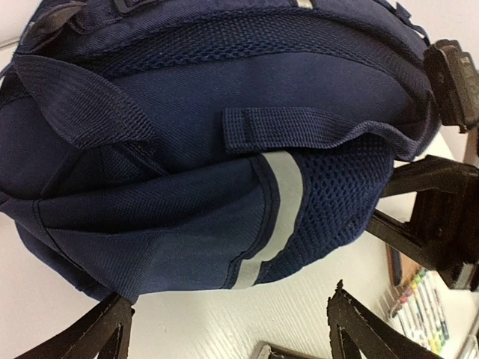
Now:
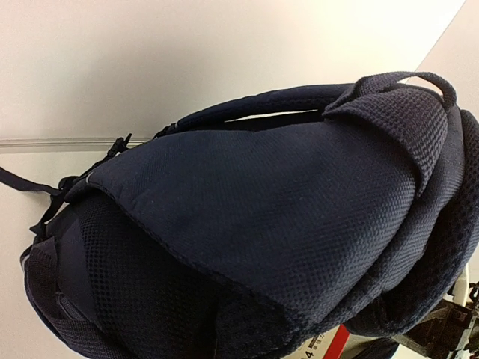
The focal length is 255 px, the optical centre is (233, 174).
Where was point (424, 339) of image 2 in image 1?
moved
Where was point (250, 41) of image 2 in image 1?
out of view
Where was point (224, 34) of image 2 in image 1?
out of view
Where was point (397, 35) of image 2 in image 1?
out of view
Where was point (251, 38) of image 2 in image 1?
out of view
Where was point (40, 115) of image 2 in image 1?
out of view
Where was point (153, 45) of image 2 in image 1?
out of view
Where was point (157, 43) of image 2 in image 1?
out of view
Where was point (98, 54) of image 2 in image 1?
out of view
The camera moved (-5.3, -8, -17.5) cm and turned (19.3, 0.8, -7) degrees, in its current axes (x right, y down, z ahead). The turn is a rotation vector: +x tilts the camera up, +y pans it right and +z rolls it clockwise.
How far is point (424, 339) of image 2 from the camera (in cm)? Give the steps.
In image 1: it moved, so can't triangulate
Depth by eye ~ 17.9 cm
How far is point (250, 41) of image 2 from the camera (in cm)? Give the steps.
In image 1: out of view, so can't triangulate
Depth by eye ~ 41.9 cm
